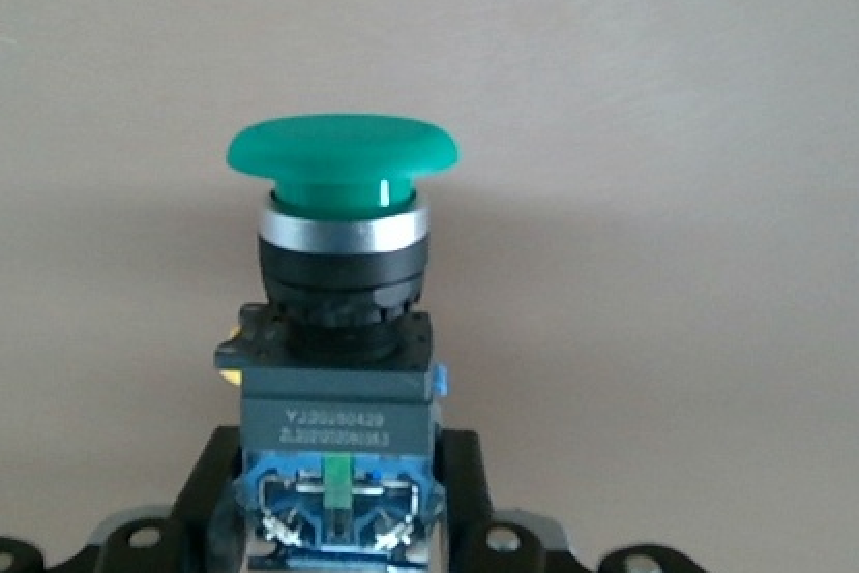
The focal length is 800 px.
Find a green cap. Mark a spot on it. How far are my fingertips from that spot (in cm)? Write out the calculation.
Where the fingertips would meet: at (349, 478), depth ≈ 16.4 cm
Green cap: at (336, 164), depth ≈ 12.9 cm
Forward = object depth - fingertip depth = 12.9 - 16.4 = -3.5 cm
Right of the fingertips ≈ 0.0 cm
Down from the fingertips ≈ -6.3 cm
Straight-line distance = sqrt(forward^2 + right^2 + down^2) = sqrt((-3.5)^2 + 0.0^2 + (-6.3)^2) = 7.2 cm
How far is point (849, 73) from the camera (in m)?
0.291
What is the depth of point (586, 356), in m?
0.305
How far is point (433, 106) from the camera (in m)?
0.304
